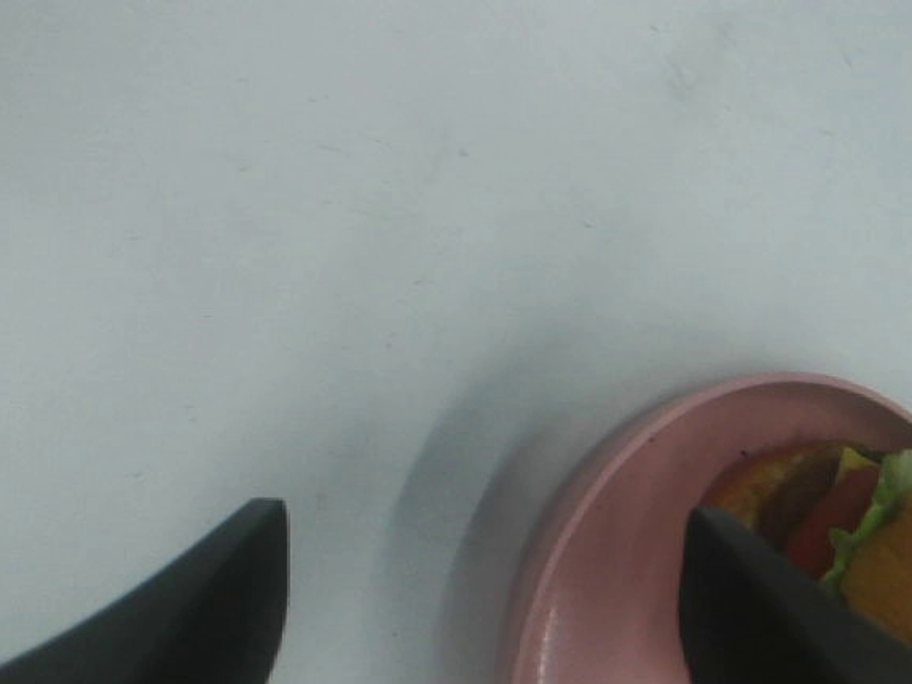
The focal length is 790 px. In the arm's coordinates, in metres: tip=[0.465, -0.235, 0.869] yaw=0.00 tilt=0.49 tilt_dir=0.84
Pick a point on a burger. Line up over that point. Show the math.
Burger: at (896, 533)
Spot straight below the gripper: (353, 461)
Offset right in the picture: about 0.131 m
Offset up in the picture: about -0.016 m
Picture right, in the arm's axes = (cos(yaw), sin(yaw)) = (cos(0.00), sin(0.00)) = (1.000, 0.000)
Picture up, in the arm's axes = (-sin(yaw), cos(yaw)) = (0.000, 1.000)
Move = offset right * picture right + offset up * picture up = 0.131 * (1.000, 0.000) + (-0.016) * (0.000, 1.000) = (0.131, -0.016) m
Goal = tip + move = (0.465, -0.235) + (0.131, -0.016) = (0.596, -0.251) m
Distance to move = sqrt(0.131^2 + (-0.016)^2) = 0.132 m
Lined up already (within 0.02 m)? 0.132 >= 0.02, so no
